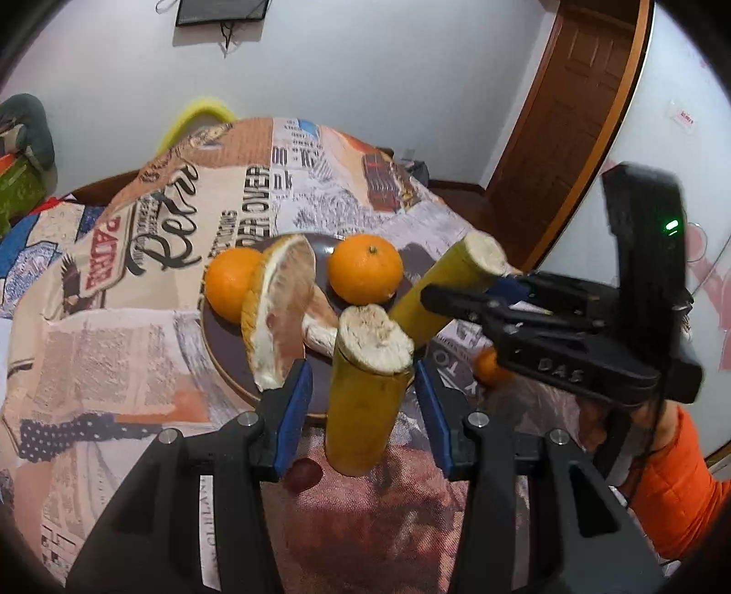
1. Tell me how far into the scene the point at (211,341) sits, measured from the camera.
About 182 millimeters
2. If I'm looking through this camera, how far away is the point at (168,286)?
About 216 millimeters
3. If you measured straight from the point at (276,232) to the point at (211,341) with a ruler, what would you get?
About 187 millimeters
4. How far off is the point at (168,286) from the point at (396,82)?
About 1616 millimeters
5. How far off is the point at (478,77) from whoever took this picture?
About 1369 millimeters
